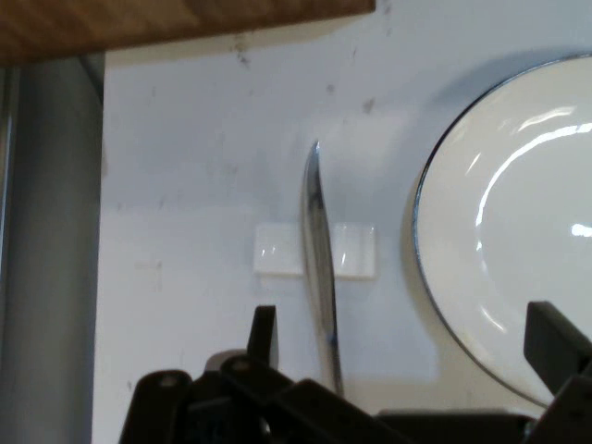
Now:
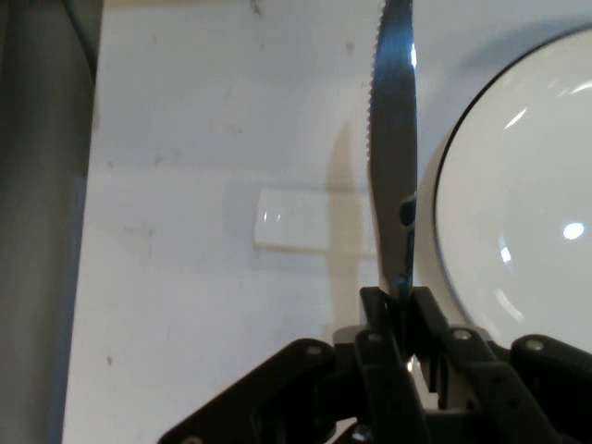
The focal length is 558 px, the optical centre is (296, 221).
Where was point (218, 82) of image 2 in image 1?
[213, 126]
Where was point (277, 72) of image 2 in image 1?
[265, 114]
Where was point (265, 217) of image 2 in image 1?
[262, 250]
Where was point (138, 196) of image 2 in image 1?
[146, 235]
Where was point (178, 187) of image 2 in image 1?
[183, 224]
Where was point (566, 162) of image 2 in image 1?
[534, 182]
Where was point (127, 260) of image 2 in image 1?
[140, 294]
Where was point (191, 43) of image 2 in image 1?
[186, 92]
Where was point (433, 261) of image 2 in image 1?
[418, 280]
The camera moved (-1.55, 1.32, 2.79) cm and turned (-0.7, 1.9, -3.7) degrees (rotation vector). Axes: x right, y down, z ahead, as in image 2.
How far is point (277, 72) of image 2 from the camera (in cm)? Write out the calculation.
Same point in image 1: (265, 114)
Lens distortion: small
Without the rotation = (265, 114) rotated by (0.7, -1.9, 3.7) degrees = (254, 104)
Disparity in y = 104 - 72 = 32 px
Pixels from centre = 104 - 221 = -117 px
Depth = (focal length * move down - pixels from centre * move ahead) / disparity = (558 * 1.32 - (-117) * 2.79) / 32 = (736.56 - (-326.43)) / 32 = 1062.99 / 32 = 33.2 cm
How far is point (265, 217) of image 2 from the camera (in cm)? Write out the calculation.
Same point in image 1: (262, 250)
Lens distortion: small
Without the rotation = (262, 250) rotated by (0.7, -1.9, 3.7) degrees = (242, 240)
Disparity in x = 242 - 265 = -23 px
Pixels from centre = 242 - 296 = -54 px
Depth = (focal length * move right - pixels from centre * move ahead) / disparity = (558 * (-1.55) - (-54) * 2.79) / (-23) = (-864.9 - (-150.66)) / (-23) = -714.24 / (-23) = 31.1 cm
